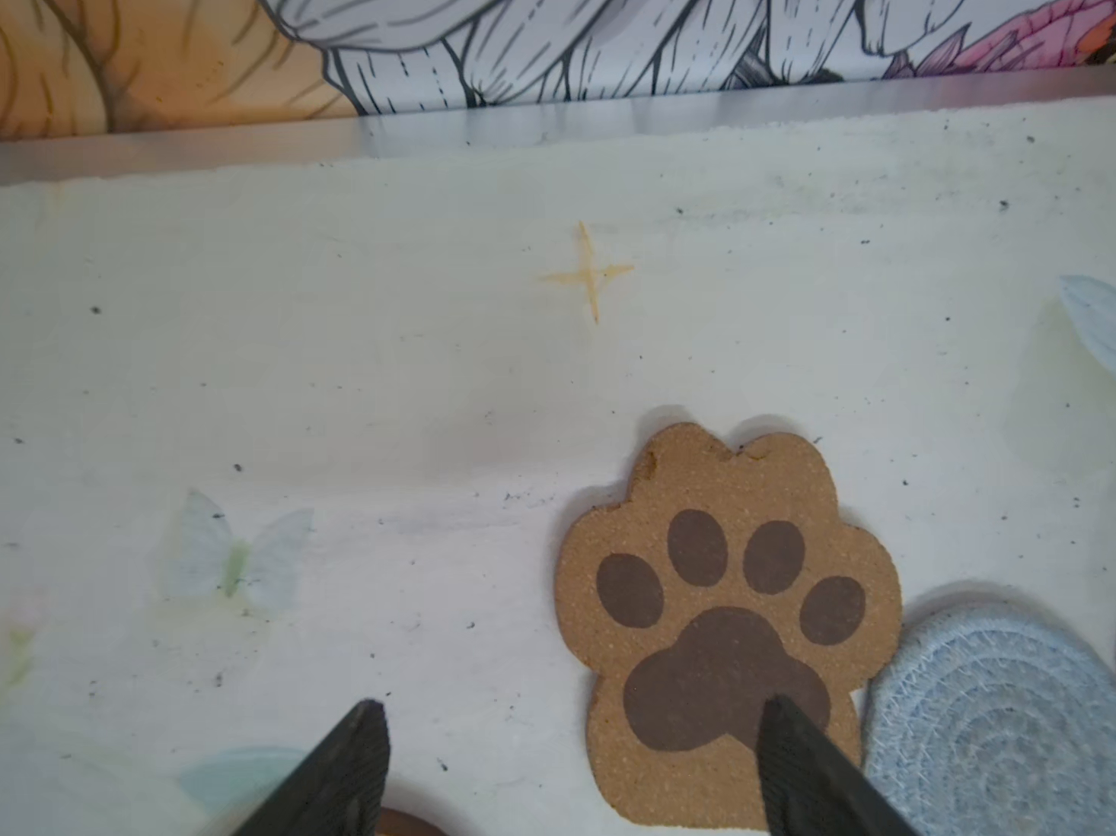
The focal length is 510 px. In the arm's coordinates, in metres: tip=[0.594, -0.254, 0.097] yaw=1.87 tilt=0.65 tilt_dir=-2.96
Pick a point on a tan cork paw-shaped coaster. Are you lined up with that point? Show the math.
Tan cork paw-shaped coaster: pixel (724, 596)
Where the gripper would land if lowered vertically: (550, 650)
Error right in the image ≈ 0.058 m
Error up in the image ≈ 0.016 m
Image right, in the arm's axes = (cos(yaw), sin(yaw)) = (cos(1.87), sin(1.87)) = (-0.295, 0.956)
Image up, in the arm's axes = (-sin(yaw), cos(yaw)) = (-0.956, -0.295)
Move = error right × image right + error up × image up = 0.058 × (-0.295, 0.956) + 0.016 × (-0.956, -0.295) = (-0.032, 0.051) m
New position = tip + move = (0.594, -0.254) + (-0.032, 0.051) = (0.562, -0.203) m
Length of the move = √((-0.032)² + 0.051²) = 0.060 m
Lined up (within 0.02 m)? 0.060 ≥ 0.02, so no
